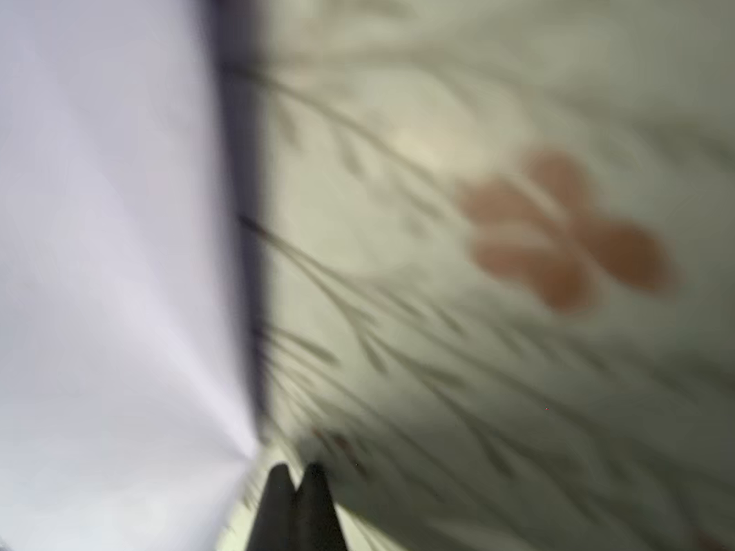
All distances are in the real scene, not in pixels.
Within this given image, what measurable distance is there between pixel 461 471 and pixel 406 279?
0.094 feet

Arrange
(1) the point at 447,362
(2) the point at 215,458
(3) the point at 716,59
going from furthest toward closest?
(2) the point at 215,458 → (1) the point at 447,362 → (3) the point at 716,59

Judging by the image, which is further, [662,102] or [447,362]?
[447,362]

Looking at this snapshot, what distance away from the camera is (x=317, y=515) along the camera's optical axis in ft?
0.265

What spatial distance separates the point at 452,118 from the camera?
1.49 inches

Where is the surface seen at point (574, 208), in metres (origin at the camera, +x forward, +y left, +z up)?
(0.037, -0.015, 0.005)

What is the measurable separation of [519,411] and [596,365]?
11mm

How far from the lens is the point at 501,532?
0.226ft

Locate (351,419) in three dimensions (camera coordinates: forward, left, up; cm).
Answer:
(7.5, 0.3, -2.1)

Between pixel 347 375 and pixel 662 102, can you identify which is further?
pixel 347 375

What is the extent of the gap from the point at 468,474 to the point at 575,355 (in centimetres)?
2.7

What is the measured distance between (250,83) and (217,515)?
95mm

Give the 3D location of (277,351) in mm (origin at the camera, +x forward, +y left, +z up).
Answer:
(77, 15, -11)

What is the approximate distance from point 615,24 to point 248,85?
0.033m

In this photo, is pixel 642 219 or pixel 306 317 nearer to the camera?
pixel 642 219

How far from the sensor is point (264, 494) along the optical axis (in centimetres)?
8.6

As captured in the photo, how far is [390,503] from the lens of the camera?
8.4 cm

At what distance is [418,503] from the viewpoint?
0.255ft

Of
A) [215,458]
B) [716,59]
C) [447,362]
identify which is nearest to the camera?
[716,59]

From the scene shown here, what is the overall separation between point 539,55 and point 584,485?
0.137 ft

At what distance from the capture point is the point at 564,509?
0.192ft

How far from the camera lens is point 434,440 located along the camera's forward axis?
0.065 meters

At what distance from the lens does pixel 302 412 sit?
0.277ft
